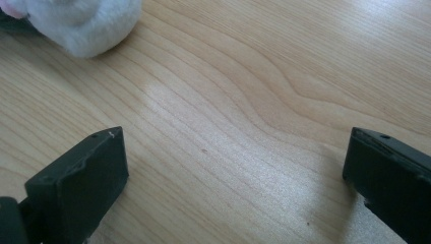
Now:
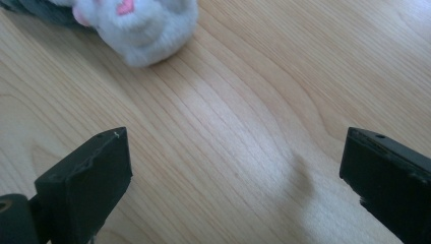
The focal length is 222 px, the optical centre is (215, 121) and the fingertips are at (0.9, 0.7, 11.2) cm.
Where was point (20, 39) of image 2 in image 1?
out of view
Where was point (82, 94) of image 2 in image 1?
[25, 96]
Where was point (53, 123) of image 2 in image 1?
out of view
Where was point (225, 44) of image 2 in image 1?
[177, 27]
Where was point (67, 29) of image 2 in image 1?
[8, 37]
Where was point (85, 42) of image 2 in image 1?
[29, 46]
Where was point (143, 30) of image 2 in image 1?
[72, 2]
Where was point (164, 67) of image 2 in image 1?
[115, 57]
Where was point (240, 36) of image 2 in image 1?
[192, 18]
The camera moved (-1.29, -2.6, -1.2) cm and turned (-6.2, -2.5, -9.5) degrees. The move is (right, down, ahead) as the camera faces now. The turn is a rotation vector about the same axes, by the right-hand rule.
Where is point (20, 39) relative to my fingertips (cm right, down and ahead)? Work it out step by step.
In image 1: out of view, so can't triangulate
Depth by eye ~ 14.2 cm
Right of the camera = (x - centre x) * depth / focal length = (20 - 215) * 14.2 / 222 = -12.5 cm
Down from the camera = (y - centre y) * depth / focal length = (39 - 121) * 14.2 / 222 = -5.2 cm
From the fingertips = (right, down, depth) - fingertips = (-12.5, -5.2, 14.2) - (0.9, 0.7, 11.2) = (-13.4, -5.9, 3.0) cm
If I closed now, would that point be between the fingertips? no
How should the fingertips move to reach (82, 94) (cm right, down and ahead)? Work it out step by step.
In image 1: (25, 96)
Lens distortion: small
Corrected for the turn = (25, 96) rotated by (6.2, 2.5, 9.5) degrees = (45, 42)
Disparity in y = 42 - 94 = -52 px
Pixels from centre = 42 - 121 = -79 px
Depth = (focal length * move down - pixels from centre * move ahead) / disparity = (222 * (-2.6) - (-79) * (-1.2)) / (-52) = (-577.2 - 94.8) / (-52) = -672 / (-52) = 12.9 cm
Right of the camera = (x - centre x) * depth / focal length = (82 - 215) * 12.9 / 222 = -7.7 cm
Down from the camera = (y - centre y) * depth / focal length = (94 - 121) * 12.9 / 222 = -1.6 cm
From the fingertips = (right, down, depth) - fingertips = (-7.7, -1.6, 12.9) - (0.9, 0.7, 11.2) = (-8.6, -2.3, 1.7) cm
If I closed now, would that point be between the fingertips? no
